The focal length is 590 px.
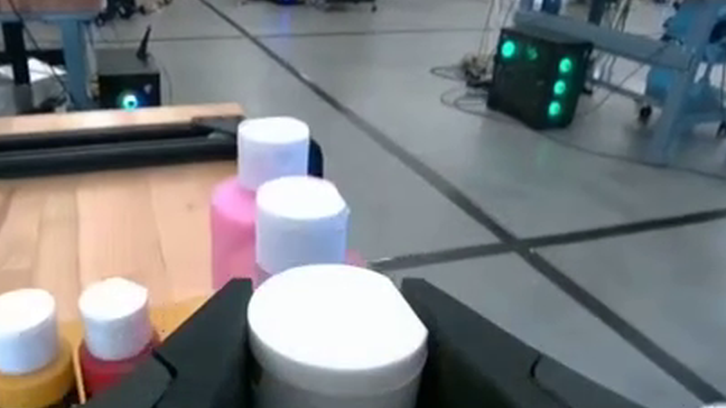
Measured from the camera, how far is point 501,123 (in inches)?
135.60

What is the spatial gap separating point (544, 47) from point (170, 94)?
215.0cm

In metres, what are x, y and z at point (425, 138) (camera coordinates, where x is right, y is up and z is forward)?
(0.311, 0.344, 3.143)

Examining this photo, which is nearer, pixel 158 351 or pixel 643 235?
pixel 158 351

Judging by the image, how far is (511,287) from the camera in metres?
1.98

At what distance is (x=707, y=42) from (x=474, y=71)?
1.51 meters

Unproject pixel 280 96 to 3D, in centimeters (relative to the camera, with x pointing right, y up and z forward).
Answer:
(-51.2, 66.0, 357.4)

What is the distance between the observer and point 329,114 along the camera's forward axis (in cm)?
337.7

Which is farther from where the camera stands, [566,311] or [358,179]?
[358,179]

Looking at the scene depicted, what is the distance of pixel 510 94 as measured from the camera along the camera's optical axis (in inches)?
141.83

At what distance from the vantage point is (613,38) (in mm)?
3281

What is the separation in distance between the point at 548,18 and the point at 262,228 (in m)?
3.80

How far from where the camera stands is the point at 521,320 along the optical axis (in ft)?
5.97

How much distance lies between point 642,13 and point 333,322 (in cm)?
437.4

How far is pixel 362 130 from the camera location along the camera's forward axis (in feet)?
10.43

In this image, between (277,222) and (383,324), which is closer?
(383,324)

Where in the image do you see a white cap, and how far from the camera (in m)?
[333,334], 0.085 m

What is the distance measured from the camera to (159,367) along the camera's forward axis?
6.8 cm
